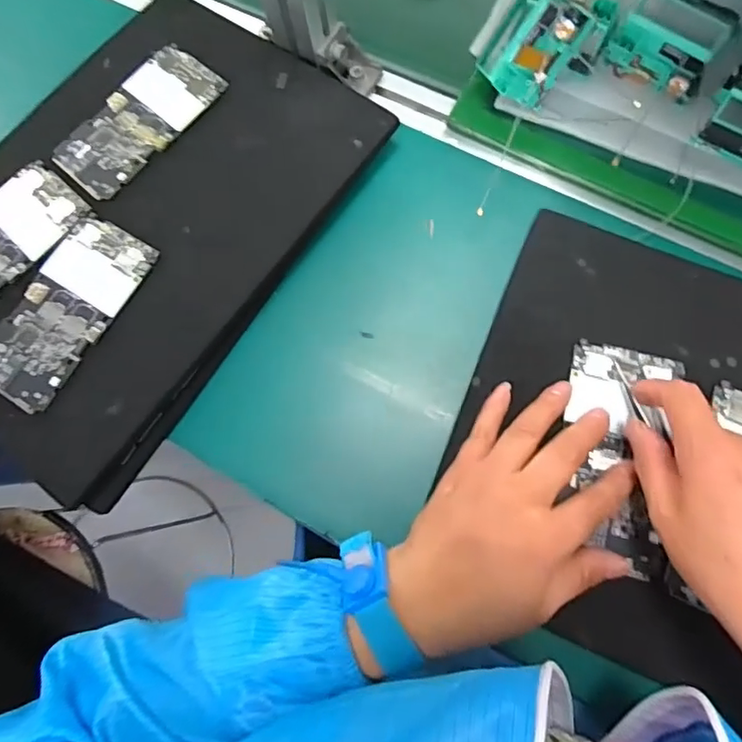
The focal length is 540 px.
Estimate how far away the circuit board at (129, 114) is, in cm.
41.6
